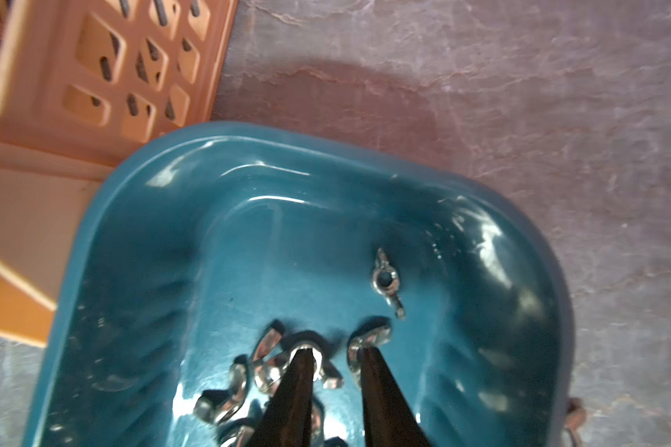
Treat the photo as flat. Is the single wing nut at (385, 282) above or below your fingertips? Above
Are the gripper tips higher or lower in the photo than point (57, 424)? Higher
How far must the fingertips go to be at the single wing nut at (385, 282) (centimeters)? Around 6.0 cm
